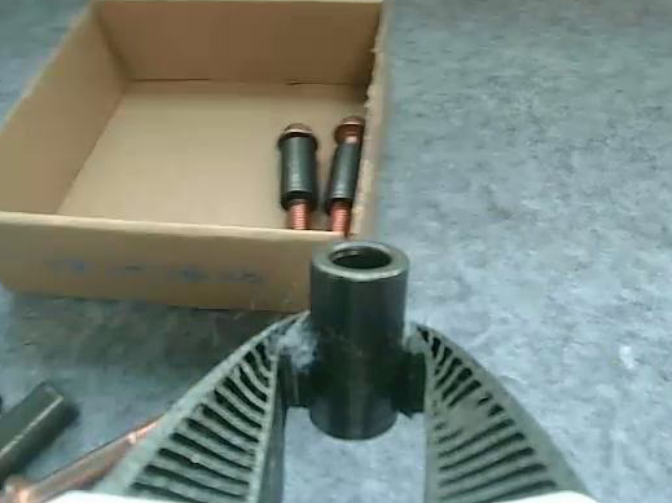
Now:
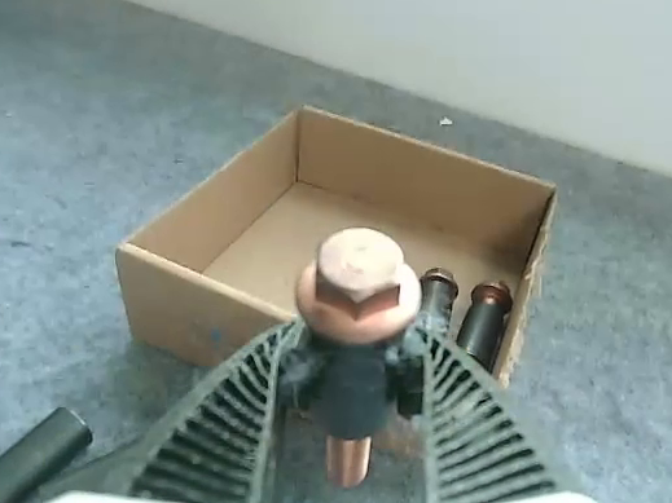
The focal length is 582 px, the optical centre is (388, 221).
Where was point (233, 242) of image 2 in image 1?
[82, 167]
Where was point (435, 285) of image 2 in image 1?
[294, 141]
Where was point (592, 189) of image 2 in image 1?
out of view
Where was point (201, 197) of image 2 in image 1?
[13, 134]
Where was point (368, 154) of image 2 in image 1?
[188, 28]
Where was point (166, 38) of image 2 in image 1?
out of view
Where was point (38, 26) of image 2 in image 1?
out of view
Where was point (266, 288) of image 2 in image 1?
[130, 203]
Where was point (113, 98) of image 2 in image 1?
out of view
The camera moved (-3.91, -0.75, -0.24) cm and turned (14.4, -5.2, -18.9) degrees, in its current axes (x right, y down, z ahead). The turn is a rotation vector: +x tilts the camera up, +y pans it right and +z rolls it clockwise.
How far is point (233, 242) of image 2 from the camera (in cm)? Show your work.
Same point in image 1: (82, 167)
Lens distortion: small
Corrected for the turn = (82, 167) rotated by (-14.4, 5.2, 18.9) degrees = (157, 227)
Shift in x = 157 - 233 = -76 px
Pixels from centre = 157 - 388 = -231 px
Depth = (focal length · move right - pixels from centre · move ahead) / shift = (582 · (-3.91) - (-231) · (-0.24)) / (-76) = (-2275.62 - 55.44) / (-76) = -2331.06 / (-76) = 30.7 cm
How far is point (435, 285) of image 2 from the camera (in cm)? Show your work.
Same point in image 1: (294, 141)
Lens distortion: small
Corrected for the turn = (294, 141) rotated by (-14.4, 5.2, 18.9) degrees = (354, 268)
Shift in x = 354 - 435 = -81 px
Pixels from centre = 354 - 388 = -34 px
Depth = (focal length · move right - pixels from centre · move ahead) / shift = (582 · (-3.91) - (-34) · (-0.24)) / (-81) = (-2275.62 - 8.16) / (-81) = -2283.78 / (-81) = 28.2 cm
